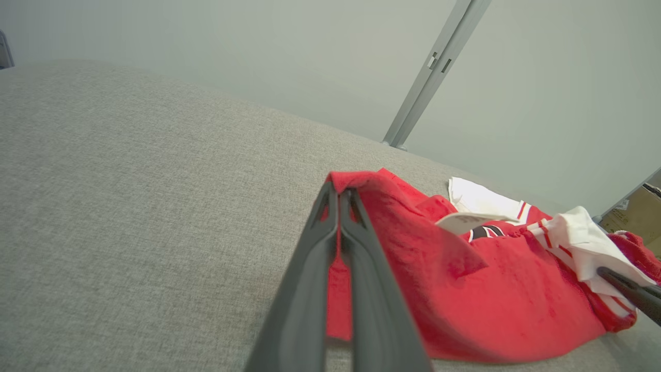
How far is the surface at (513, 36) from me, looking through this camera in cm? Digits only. 55.2
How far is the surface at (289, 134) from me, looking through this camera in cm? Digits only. 29.8
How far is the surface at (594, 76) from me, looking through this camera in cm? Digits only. 60.6
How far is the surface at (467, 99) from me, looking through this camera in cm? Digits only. 64.1
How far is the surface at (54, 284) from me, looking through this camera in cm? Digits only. 11.5
